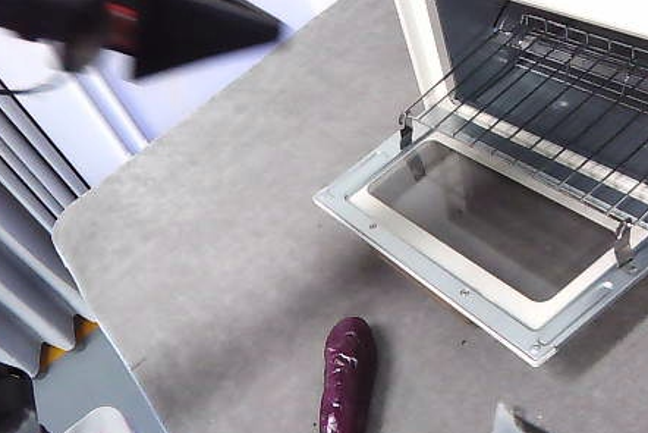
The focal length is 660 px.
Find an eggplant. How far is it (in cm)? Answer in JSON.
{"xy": [345, 404], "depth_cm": 52.9}
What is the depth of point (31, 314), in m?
1.750
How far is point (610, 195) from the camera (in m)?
0.537
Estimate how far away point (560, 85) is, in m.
0.639
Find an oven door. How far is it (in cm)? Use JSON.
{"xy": [499, 251], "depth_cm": 59.4}
